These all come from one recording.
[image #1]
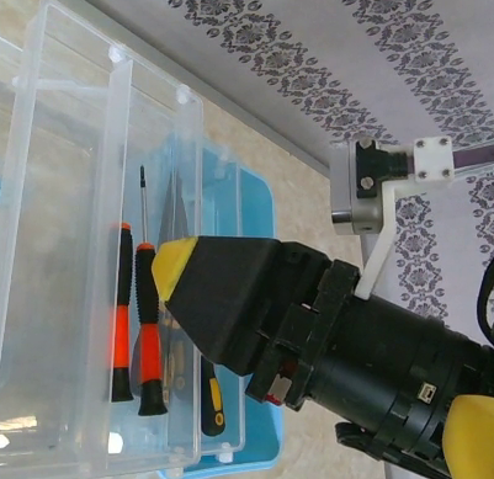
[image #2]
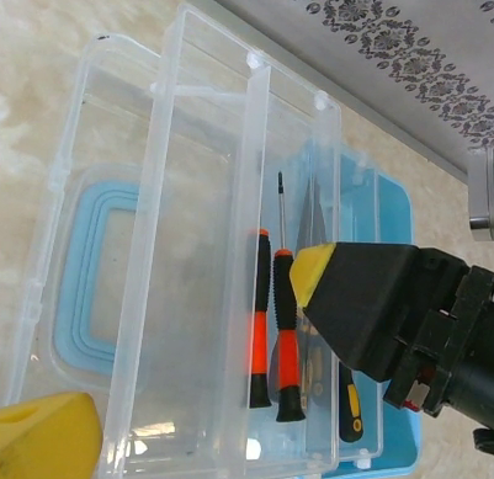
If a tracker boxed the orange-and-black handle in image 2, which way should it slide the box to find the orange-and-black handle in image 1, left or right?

left

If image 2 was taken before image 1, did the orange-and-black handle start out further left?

no

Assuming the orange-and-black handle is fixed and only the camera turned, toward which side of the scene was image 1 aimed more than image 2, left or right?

right

